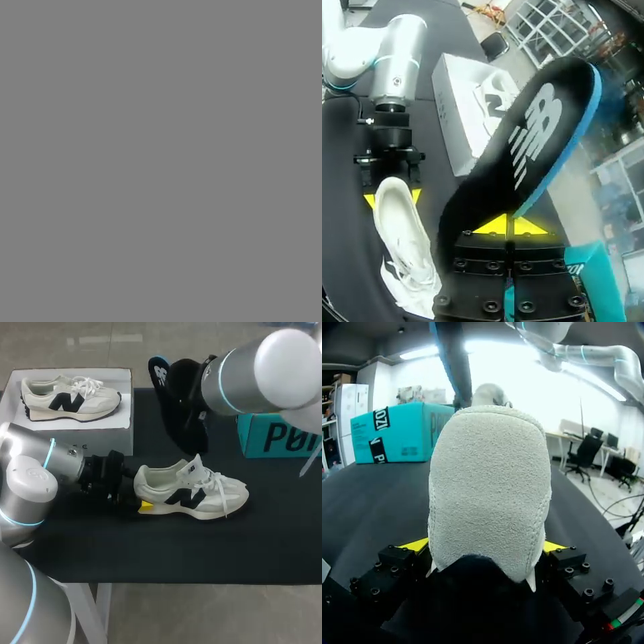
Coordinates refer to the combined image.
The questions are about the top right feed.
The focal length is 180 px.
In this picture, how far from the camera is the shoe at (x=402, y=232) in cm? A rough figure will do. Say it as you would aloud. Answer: Twenty-nine centimetres.
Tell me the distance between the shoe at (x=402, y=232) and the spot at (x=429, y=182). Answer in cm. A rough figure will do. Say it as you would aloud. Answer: Fourteen centimetres.
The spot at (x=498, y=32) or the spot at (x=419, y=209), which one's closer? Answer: The spot at (x=419, y=209).
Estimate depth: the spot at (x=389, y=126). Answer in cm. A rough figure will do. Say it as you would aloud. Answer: Twenty-six centimetres.
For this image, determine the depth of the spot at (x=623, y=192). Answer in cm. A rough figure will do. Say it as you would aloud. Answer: One hundred ninety-eight centimetres.
